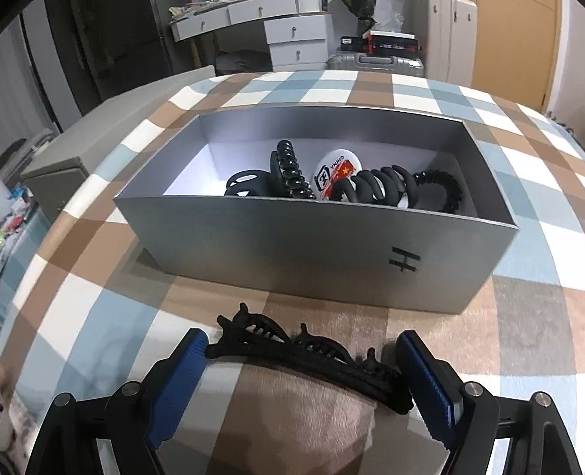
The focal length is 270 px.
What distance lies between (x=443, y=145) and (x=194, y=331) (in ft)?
0.57

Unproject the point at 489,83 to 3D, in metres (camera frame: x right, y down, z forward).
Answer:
(1.432, -1.193, 1.368)

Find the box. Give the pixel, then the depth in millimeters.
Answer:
[310,240], 104 millimeters

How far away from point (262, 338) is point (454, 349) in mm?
91

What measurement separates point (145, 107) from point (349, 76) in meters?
0.35

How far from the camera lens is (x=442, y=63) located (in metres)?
1.05

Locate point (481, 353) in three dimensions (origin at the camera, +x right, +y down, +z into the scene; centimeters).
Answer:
(9.2, 5.5, 9.9)

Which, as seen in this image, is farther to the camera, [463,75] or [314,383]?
[463,75]

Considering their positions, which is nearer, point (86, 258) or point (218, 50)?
point (86, 258)

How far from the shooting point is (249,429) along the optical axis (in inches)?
3.73

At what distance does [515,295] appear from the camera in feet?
0.38

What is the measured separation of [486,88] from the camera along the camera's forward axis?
140.6cm

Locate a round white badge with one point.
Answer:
(334, 172)

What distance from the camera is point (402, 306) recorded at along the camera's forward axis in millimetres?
122

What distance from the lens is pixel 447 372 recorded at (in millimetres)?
71

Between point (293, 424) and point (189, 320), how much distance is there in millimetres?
79

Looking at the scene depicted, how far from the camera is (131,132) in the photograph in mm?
324

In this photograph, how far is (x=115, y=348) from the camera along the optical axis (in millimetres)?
128
